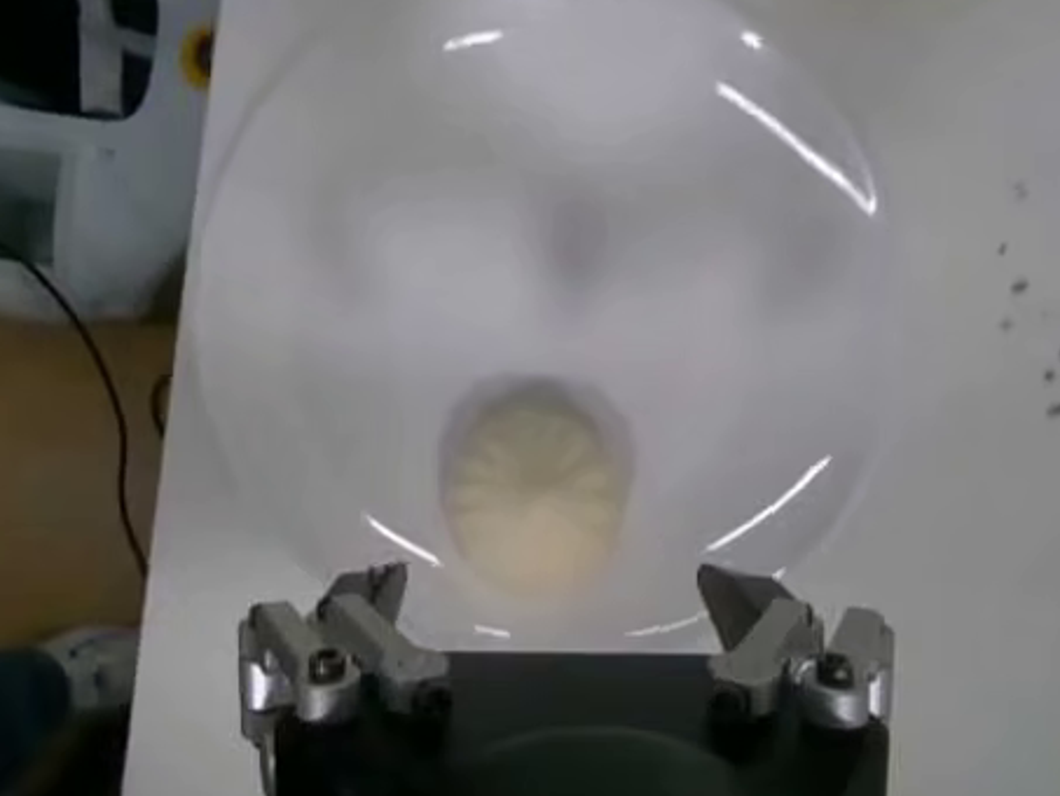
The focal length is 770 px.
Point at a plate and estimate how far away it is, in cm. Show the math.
Location: (544, 193)
Opposite edges: (204, 306), (892, 306)
Size in pixels = 892 - 204 = 688 px
True size ≈ 31.8 cm
Distance = focal length · true size / size in pixels = 770 · 31.8 / 688 = 35.6 cm
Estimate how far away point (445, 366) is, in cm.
36.1
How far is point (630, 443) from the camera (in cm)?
36.7
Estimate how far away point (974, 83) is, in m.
0.387
